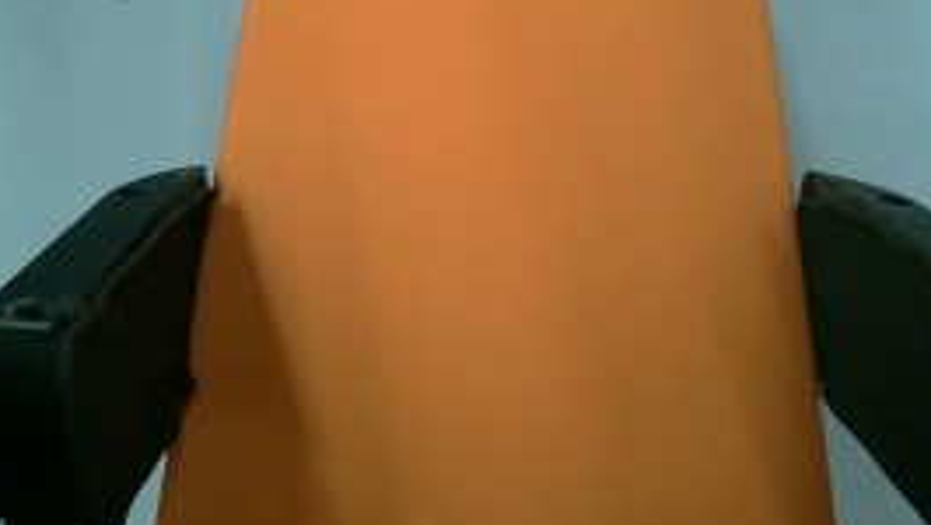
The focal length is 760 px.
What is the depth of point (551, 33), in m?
0.093
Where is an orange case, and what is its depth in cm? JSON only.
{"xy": [502, 365], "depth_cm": 7.8}
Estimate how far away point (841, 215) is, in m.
0.074
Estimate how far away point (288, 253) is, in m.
0.083
